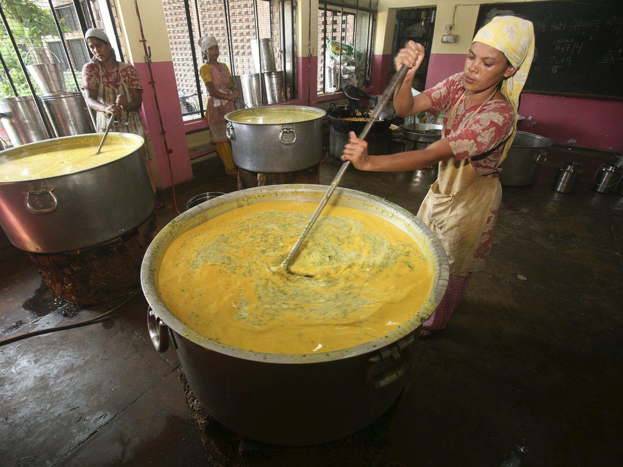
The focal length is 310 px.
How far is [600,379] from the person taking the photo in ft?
7.06

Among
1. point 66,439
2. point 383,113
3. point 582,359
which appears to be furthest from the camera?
point 383,113

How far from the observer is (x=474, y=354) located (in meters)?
2.32

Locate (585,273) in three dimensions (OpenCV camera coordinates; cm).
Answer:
(281, 41, 320)

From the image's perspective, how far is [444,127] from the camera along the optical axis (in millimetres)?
1980

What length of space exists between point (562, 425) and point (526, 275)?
161 centimetres

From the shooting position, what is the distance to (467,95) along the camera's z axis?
68.4 inches

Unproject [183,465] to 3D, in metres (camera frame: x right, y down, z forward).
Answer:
(-0.72, 1.30, 1.70)

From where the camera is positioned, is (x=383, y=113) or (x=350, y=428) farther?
(x=383, y=113)

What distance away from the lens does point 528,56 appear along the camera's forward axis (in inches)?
57.3

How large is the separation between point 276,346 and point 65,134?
161 inches

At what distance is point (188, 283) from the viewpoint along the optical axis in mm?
1387

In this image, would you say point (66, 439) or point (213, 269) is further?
point (66, 439)

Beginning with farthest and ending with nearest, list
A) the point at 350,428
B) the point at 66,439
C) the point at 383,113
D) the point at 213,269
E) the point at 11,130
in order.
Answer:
the point at 383,113, the point at 11,130, the point at 66,439, the point at 213,269, the point at 350,428

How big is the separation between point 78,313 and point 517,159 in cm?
617

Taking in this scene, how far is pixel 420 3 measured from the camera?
7975 mm

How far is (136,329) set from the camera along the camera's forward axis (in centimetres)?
248

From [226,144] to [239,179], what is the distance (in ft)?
4.80

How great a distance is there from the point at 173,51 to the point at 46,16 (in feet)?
5.89

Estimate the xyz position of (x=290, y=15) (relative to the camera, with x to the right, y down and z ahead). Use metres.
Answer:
(-0.44, -4.51, 6.32)

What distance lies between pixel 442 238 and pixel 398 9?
9.38m

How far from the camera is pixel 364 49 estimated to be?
9250 millimetres

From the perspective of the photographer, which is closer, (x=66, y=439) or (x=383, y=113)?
(x=66, y=439)
